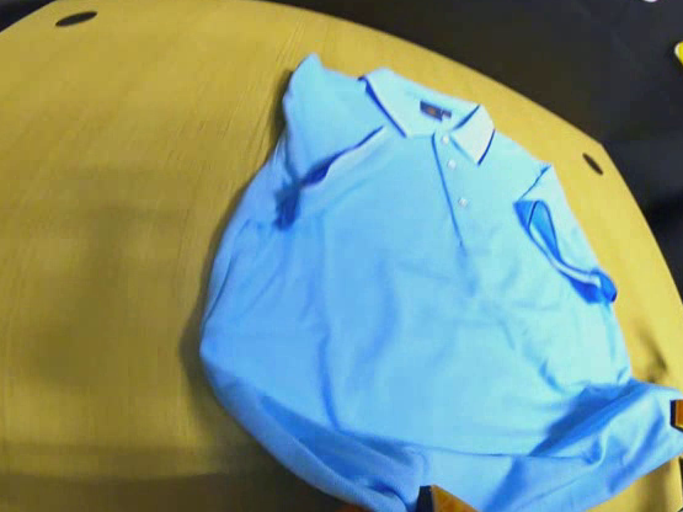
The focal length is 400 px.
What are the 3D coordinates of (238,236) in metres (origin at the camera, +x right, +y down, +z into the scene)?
(-0.059, -0.013, 0.219)

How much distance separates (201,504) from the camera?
0.449ft

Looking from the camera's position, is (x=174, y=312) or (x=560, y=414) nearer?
(x=174, y=312)

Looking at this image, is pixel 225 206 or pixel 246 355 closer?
pixel 246 355

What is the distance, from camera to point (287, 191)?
249mm

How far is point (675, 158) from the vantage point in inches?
23.44

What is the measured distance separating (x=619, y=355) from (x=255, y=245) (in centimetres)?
34.6

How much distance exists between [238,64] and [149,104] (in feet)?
0.360

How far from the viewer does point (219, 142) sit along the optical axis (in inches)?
10.44

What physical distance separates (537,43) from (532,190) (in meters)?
0.306

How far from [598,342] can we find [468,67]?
0.506 meters

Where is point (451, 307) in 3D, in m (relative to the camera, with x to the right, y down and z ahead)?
(0.073, 0.038, 0.252)

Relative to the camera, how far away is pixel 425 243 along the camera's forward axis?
27.7 cm

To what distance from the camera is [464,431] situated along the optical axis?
0.201m

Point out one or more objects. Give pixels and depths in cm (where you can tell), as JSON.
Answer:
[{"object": "shirt", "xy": [414, 296], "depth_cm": 24.5}, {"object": "ribbed collar", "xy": [432, 117], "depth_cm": 38.8}, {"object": "table", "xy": [32, 296]}]

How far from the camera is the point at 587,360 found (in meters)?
0.280

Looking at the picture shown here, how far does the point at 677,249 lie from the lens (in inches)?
24.12
